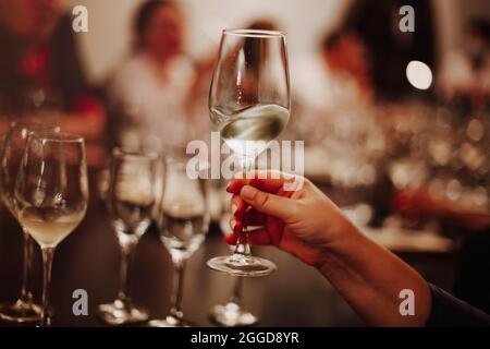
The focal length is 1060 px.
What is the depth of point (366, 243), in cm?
102.2
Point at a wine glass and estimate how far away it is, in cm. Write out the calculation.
Position in the image: (249, 115)
Opposite edges: (241, 274), (254, 32)
Size in the image = √((254 - 241)² + (274 - 32)²) = 242 px
Real size ≈ 21.0 cm
Depth = focal length · real size / size in the image = 1060 · 21.0 / 242 = 92.0 cm
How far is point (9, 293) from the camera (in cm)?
101.3
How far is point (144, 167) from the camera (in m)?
1.019
